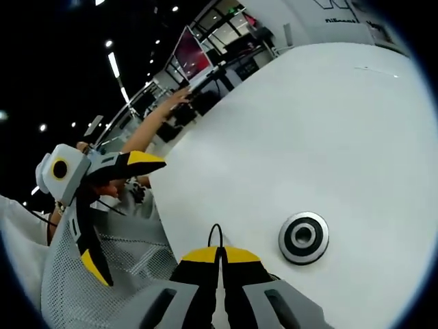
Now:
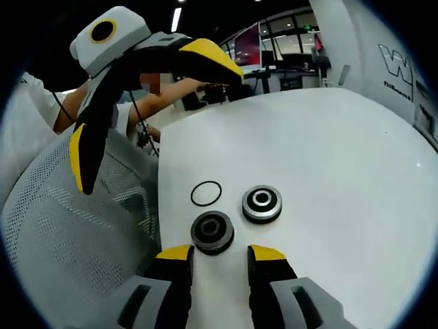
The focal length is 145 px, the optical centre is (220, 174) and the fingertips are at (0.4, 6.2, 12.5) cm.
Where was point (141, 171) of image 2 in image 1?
[146, 236]
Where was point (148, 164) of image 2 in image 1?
[150, 227]
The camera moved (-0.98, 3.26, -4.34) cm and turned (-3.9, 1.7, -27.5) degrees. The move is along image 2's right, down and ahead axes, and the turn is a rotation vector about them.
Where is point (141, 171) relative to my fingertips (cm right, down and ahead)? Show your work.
Match in image 1: (146, 236)
Lens distortion: too large to triangulate
Depth by eye ≈ 24.8 cm
Right of the camera ≈ -15.2 cm
Down from the camera ≈ -0.7 cm
Offset = (right, down, depth) - fingertips = (-15.2, -0.7, 24.8) - (0.4, 6.2, 12.5) = (-15.6, -6.9, 12.3) cm
If I closed now, would that point be between the fingertips? no
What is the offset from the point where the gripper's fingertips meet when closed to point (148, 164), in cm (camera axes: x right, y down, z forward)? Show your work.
Match in image 1: (150, 227)
Lens distortion: too large to triangulate
Depth by eye ≈ 27.7 cm
Right of the camera ≈ -15.3 cm
Down from the camera ≈ -2.0 cm
Offset = (right, down, depth) - fingertips = (-15.3, -2.0, 27.7) - (0.4, 6.2, 12.5) = (-15.7, -8.2, 15.2) cm
If I closed now, would that point be between the fingertips? no
